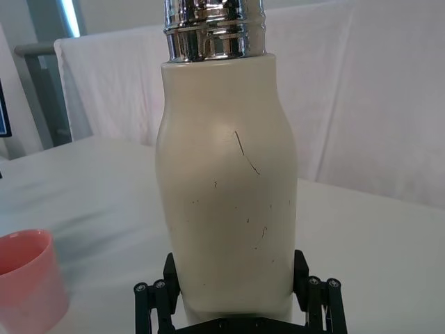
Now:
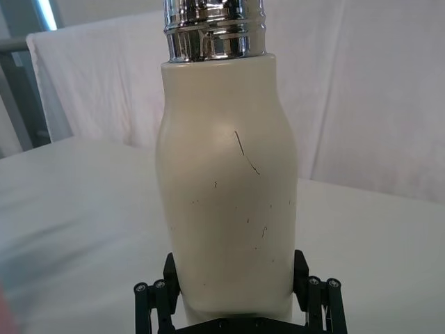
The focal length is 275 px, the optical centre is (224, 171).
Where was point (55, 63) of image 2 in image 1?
[79, 67]
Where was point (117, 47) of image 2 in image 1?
[138, 54]
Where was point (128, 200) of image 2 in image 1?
[148, 195]
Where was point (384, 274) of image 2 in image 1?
[377, 266]
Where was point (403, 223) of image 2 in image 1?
[399, 223]
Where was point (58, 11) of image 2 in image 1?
[82, 17]
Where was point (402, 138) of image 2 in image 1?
[402, 146]
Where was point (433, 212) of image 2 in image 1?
[428, 214]
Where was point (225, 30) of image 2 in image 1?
moved
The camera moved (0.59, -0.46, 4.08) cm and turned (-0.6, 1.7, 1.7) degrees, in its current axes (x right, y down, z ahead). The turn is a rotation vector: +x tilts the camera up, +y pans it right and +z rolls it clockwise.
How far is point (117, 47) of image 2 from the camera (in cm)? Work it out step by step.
Match in image 1: (138, 54)
Lens distortion: small
Corrected for the turn = (138, 54) rotated by (0.6, -1.7, -1.7) degrees = (125, 52)
Shift in x = 125 − 117 = 8 px, too small to triangulate
Depth ≈ 65.8 cm
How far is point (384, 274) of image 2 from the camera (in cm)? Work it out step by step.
Match in image 1: (377, 266)
Lens distortion: small
Corrected for the turn = (377, 266) rotated by (0.6, -1.7, -1.7) degrees = (369, 257)
Shift in y = 257 − 274 = -17 px
Pixels from centre = 257 − 171 = 86 px
Depth = (focal length × move down − pixels from centre × move ahead) ÷ shift = (275 × (-0.46) − 86 × 4.08) ÷ (-17) = (-126.5 − 350.88) ÷ (-17) = -477.38 ÷ (-17) = 28.1 cm
